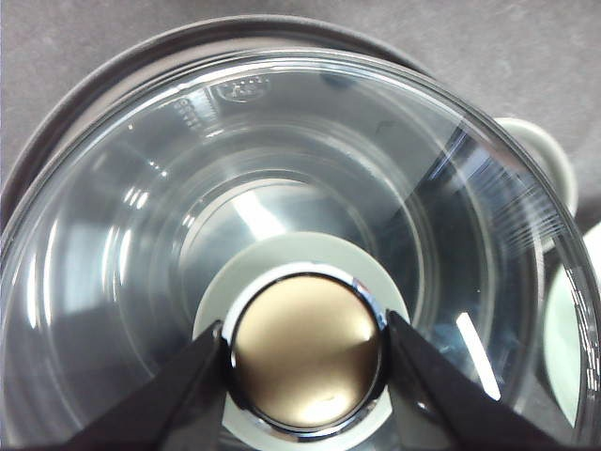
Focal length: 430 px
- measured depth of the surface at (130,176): 19 cm
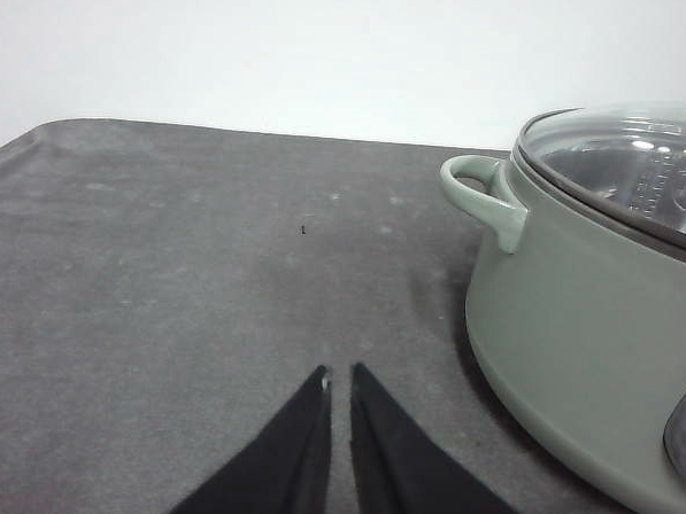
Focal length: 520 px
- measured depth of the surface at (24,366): 30 cm
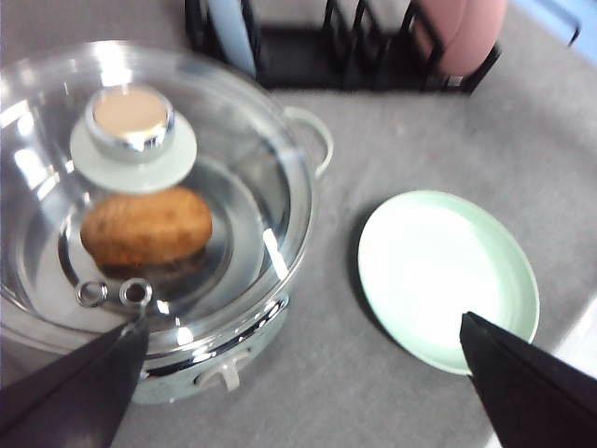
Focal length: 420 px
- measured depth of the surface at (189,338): 24 cm
